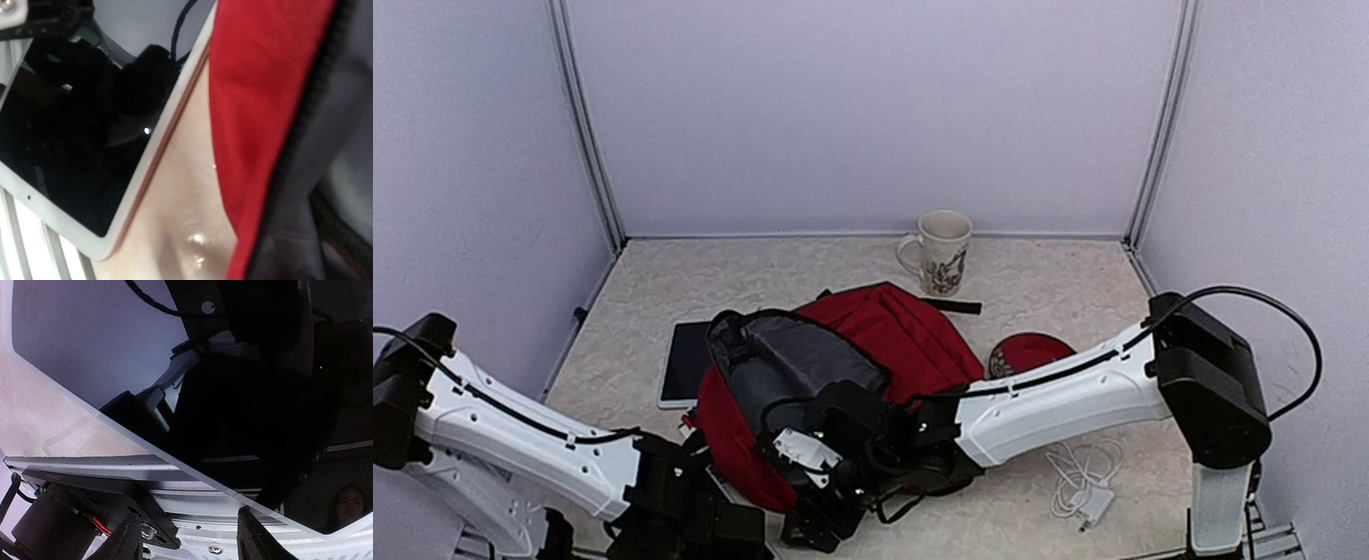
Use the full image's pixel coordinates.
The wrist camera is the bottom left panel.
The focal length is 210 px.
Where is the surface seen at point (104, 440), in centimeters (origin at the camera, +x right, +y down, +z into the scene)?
(-4.1, 1.0, 9.5)

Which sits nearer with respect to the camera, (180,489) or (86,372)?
(86,372)

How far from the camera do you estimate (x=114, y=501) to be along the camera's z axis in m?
0.109

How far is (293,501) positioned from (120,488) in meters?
0.086

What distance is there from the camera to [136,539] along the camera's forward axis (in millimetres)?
89

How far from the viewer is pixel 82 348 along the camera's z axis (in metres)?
0.067

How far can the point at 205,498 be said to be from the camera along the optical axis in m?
0.094

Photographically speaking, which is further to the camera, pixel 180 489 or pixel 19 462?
pixel 19 462

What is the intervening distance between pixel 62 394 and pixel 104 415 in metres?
0.026

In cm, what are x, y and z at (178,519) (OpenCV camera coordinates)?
(-0.6, 6.1, 11.8)

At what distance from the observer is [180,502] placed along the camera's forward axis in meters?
0.104

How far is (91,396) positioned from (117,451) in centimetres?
3.2

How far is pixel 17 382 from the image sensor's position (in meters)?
0.097

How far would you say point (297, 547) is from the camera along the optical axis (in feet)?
0.323

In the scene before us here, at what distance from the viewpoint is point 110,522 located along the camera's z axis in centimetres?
13.8

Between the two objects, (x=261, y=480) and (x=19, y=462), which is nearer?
(x=261, y=480)

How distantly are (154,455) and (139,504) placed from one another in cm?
3.3

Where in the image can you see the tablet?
(88, 350)
